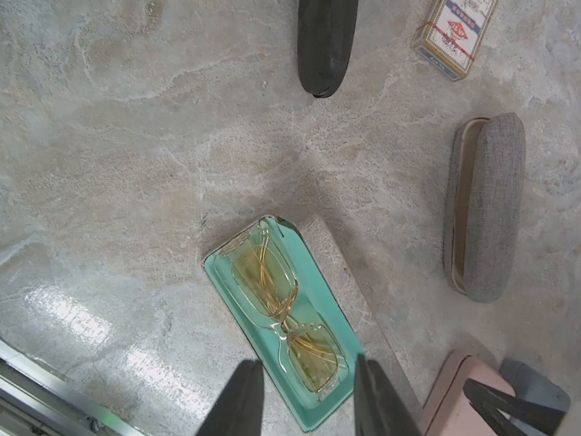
Please estimate how far the grey fabric case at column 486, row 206 lies ahead of the gripper tips along its pointing axis. Answer in centimetres. -> 20.1
Compared with the jaws, is the grey fabric case on the left or the right? -> right
